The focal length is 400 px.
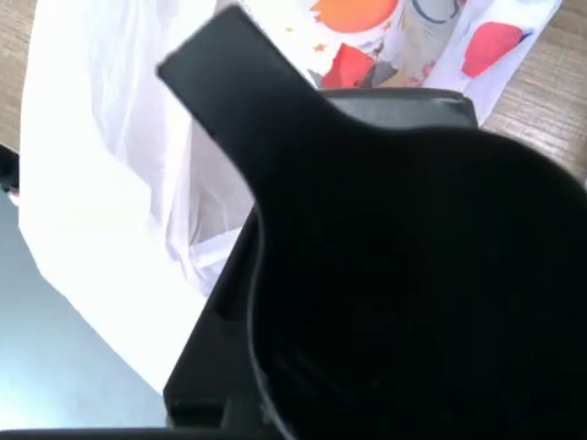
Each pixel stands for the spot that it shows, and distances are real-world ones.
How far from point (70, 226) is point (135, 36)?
9.1cm

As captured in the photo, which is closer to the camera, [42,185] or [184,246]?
[42,185]

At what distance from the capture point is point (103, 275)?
0.174 meters

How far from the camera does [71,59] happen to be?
159 mm

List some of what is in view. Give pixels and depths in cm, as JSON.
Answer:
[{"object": "bag", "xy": [95, 183], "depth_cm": 17.5}]

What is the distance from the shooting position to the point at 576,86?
18.4 cm

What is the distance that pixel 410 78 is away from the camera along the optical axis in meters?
0.204

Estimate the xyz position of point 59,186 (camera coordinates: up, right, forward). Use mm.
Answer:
(14, -94, 165)

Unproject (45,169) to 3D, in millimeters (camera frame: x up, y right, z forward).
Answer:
(20, -98, 162)

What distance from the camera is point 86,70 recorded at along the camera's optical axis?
165mm

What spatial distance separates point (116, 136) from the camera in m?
0.186

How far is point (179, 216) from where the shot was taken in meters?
0.220

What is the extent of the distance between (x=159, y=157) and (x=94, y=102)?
45 millimetres

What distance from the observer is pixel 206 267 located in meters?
0.207

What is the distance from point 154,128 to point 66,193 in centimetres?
5.8

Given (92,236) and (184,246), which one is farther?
(184,246)
